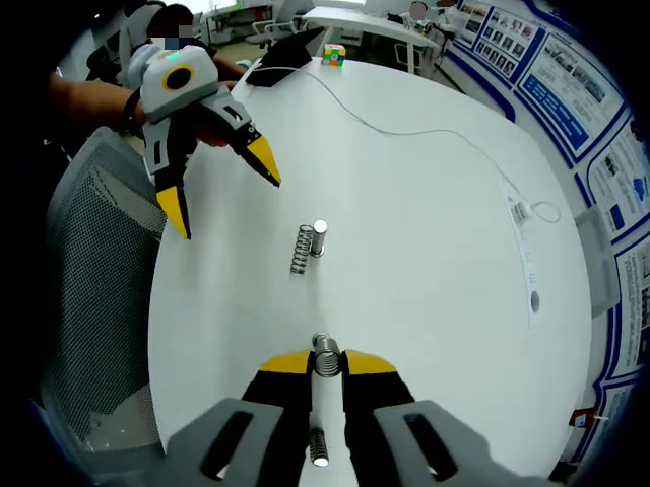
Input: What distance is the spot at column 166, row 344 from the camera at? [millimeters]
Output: 173
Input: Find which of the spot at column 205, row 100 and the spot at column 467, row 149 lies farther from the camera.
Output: spot at column 467, row 149
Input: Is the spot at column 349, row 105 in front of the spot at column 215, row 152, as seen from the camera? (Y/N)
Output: N
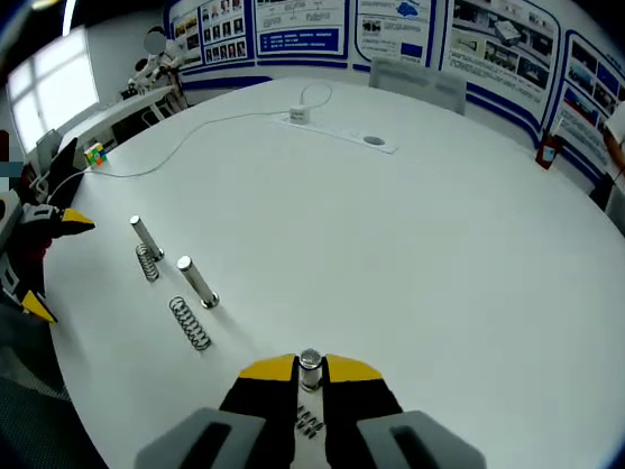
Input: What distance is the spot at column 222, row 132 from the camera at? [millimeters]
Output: 452
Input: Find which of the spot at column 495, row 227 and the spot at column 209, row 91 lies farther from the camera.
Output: spot at column 209, row 91
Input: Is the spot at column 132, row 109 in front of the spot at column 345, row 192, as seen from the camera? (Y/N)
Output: N
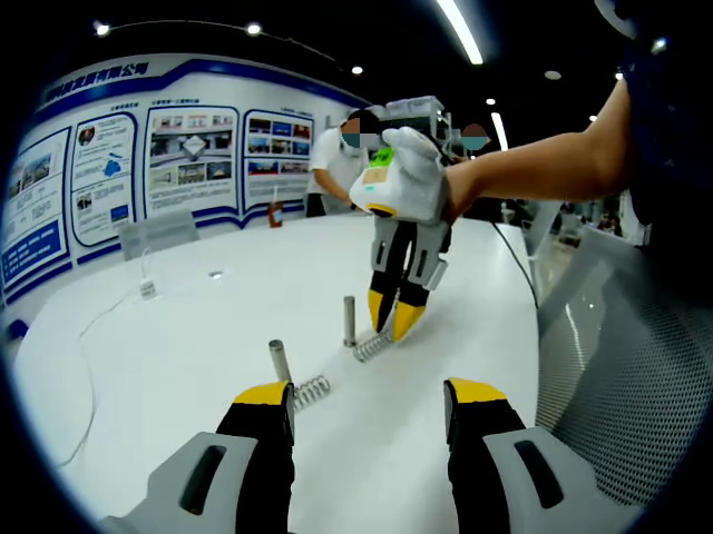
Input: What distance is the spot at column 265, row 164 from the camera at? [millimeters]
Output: 2088
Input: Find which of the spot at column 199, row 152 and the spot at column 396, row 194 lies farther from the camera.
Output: spot at column 199, row 152
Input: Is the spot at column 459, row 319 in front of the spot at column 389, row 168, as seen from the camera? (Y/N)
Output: N
